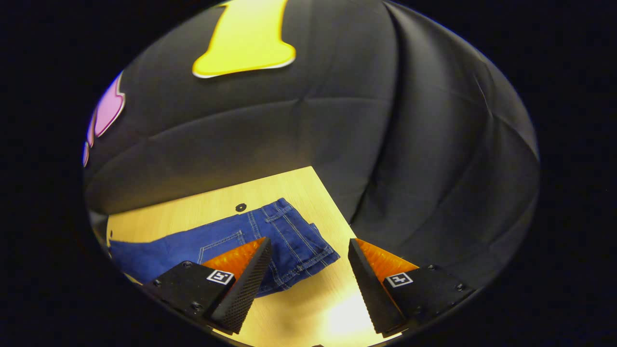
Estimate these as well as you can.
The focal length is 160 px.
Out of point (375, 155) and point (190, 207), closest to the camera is point (190, 207).
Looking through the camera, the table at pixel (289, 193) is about 33.2 centimetres away.
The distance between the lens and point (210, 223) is 23.9 centimetres.
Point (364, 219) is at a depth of 56.3 centimetres.
